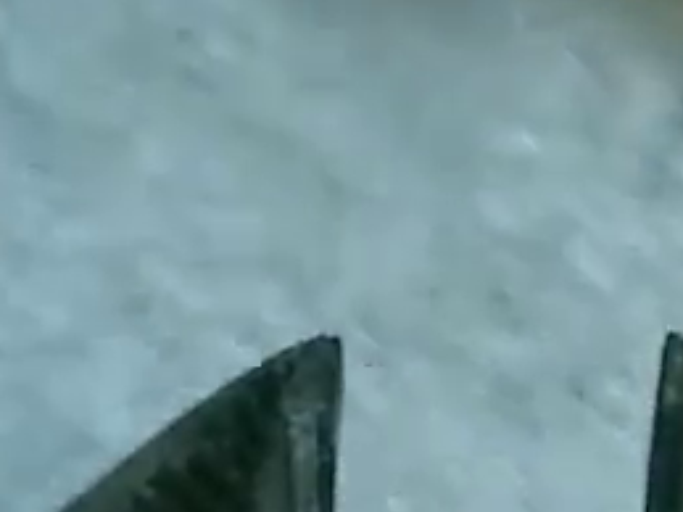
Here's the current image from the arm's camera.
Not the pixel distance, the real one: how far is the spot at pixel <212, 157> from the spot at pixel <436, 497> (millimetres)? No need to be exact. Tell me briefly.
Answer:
Estimated: 72 mm.
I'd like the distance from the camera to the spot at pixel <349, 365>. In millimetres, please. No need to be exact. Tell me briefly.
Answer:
The camera is 213 mm from the spot at pixel <349, 365>.
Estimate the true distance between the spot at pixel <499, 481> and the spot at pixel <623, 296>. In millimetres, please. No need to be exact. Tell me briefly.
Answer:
They're about 40 mm apart.
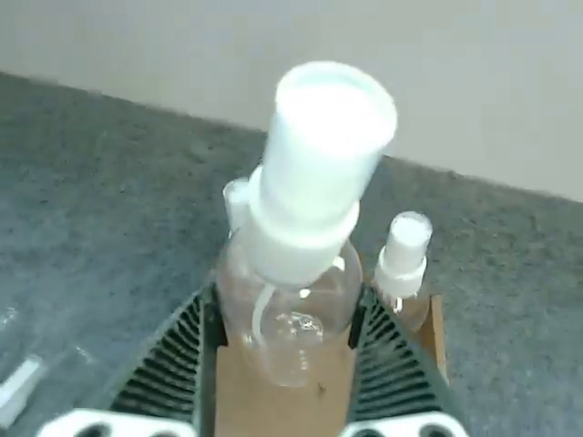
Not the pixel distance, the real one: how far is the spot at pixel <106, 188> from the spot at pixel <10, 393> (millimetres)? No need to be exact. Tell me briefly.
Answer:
Estimated: 188 mm.
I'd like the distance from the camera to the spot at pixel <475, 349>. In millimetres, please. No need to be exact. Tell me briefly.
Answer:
The camera is 289 mm from the spot at pixel <475, 349>.
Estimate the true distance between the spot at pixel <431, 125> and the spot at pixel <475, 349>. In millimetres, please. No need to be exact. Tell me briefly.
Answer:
They're about 193 mm apart.
